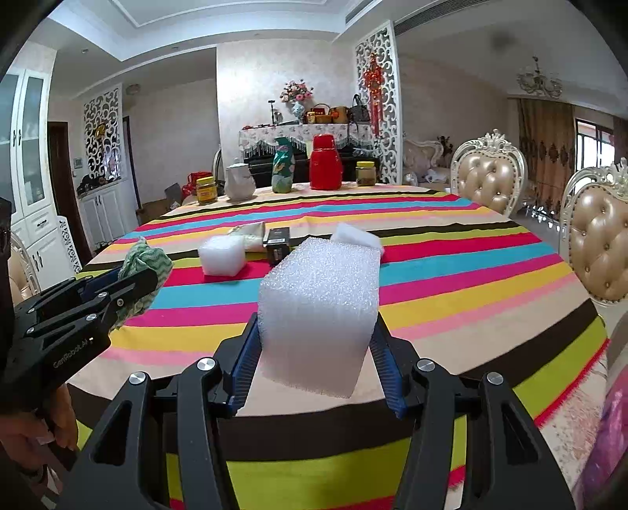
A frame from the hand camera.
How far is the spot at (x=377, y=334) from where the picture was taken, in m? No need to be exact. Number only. 0.10
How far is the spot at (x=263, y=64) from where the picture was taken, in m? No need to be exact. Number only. 2.25
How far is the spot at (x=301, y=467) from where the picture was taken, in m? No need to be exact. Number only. 0.13
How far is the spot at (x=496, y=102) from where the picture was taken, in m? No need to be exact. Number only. 3.14
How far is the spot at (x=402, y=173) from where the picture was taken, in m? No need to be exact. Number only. 2.38
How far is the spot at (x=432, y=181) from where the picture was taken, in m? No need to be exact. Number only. 2.73
